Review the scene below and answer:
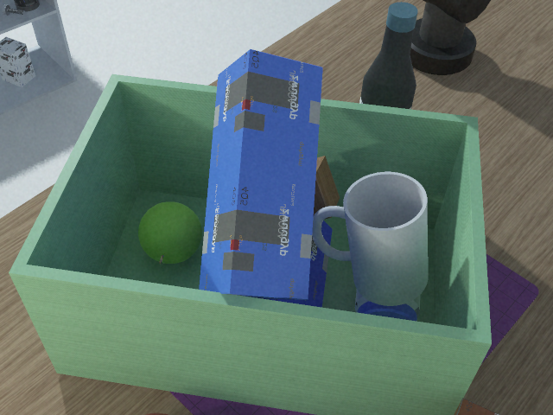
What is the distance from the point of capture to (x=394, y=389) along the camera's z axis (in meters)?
0.576

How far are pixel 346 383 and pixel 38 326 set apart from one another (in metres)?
0.277

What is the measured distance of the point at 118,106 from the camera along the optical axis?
2.316 ft

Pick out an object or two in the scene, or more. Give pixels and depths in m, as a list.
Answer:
- mug (383,251): 0.581 m

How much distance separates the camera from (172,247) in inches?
27.70

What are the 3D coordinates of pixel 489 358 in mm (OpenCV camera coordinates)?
(219, 155, 685)

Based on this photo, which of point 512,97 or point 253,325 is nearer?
point 253,325

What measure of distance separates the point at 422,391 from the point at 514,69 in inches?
24.21

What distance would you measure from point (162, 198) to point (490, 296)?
1.305ft

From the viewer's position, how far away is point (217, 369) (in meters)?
0.601

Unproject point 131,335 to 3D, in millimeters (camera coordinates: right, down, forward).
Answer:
(-125, 110, 577)

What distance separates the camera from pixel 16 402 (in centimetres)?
64.3

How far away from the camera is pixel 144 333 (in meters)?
0.571

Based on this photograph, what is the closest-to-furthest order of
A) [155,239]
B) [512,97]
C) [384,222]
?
[384,222]
[155,239]
[512,97]

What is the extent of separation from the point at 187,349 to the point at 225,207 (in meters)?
0.136

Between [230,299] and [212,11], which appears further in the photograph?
[212,11]

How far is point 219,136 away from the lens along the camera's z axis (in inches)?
22.65

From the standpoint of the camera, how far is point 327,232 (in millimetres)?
719
